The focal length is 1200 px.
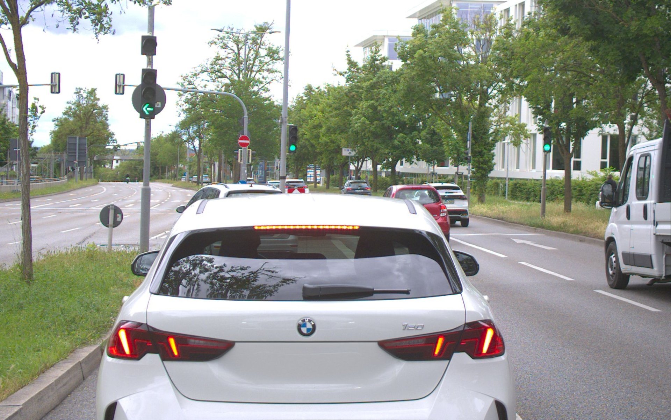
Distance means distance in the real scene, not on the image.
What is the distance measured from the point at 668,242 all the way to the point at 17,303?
8.23 m

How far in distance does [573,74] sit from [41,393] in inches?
1286

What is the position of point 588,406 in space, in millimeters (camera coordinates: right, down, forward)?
(1817, 1416, 8521)

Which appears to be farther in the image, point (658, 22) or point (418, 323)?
point (658, 22)

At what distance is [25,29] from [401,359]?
33.7ft

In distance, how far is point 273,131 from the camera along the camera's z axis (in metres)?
63.5

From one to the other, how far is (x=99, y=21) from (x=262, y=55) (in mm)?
62503

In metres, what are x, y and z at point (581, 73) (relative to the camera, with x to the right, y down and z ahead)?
(8.06, -4.25, 38.86)

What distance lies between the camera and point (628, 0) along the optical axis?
31.6 meters

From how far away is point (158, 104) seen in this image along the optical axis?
20.5 m

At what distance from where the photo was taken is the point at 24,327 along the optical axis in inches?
419

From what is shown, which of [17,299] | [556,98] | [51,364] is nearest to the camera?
[51,364]

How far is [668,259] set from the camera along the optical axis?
50.9 feet

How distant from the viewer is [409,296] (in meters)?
4.77

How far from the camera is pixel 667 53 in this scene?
29.8m

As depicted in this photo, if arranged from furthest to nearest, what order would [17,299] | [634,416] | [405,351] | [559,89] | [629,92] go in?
[629,92] → [559,89] → [17,299] → [634,416] → [405,351]

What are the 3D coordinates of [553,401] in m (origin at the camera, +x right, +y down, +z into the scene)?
(1.58, 1.39, 8.59)

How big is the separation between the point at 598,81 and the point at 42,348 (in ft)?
102

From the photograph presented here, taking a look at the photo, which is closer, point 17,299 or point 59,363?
point 59,363

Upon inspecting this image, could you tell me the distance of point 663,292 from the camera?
17.7m

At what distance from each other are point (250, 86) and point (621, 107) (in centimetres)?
2959

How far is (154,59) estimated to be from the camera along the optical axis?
2076 cm
